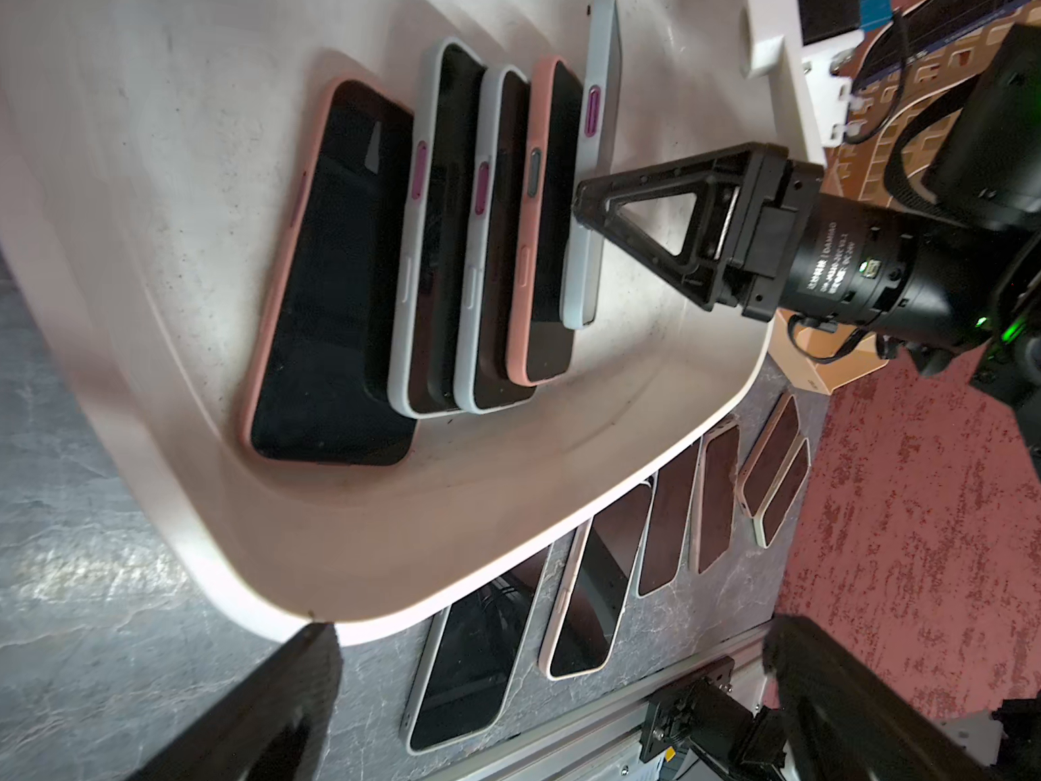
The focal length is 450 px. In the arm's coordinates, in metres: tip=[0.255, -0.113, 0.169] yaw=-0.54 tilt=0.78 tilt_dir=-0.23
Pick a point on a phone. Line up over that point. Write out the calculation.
Phone: at (316, 410)
Going straight down, the gripper lands at: (327, 443)
Error right in the image ≈ -0.002 m
Error up in the image ≈ 0.014 m
Image right, in the arm's axes = (cos(yaw), sin(yaw)) = (cos(-0.54), sin(-0.54)) = (0.858, -0.514)
Image up, in the arm's axes = (-sin(yaw), cos(yaw)) = (0.514, 0.858)
Move = error right × image right + error up × image up = -0.002 × (0.858, -0.514) + 0.014 × (0.514, 0.858) = (0.005, 0.013) m
New position = tip + move = (0.255, -0.113) + (0.005, 0.013) = (0.260, -0.100) m
Length of the move = √(0.005² + 0.013²) = 0.014 m
Lined up to begin with (within 0.02 m)? 0.014 < 0.02, so yes
